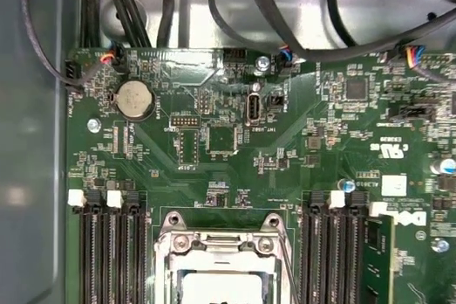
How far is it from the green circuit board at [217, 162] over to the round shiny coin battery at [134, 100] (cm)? About 5.7cm.
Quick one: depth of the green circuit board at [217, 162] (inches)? About 7.6in.
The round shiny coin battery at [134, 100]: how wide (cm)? About 2.0cm.
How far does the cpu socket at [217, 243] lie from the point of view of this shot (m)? About 0.188m.
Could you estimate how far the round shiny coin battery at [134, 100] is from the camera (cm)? About 18.8cm.
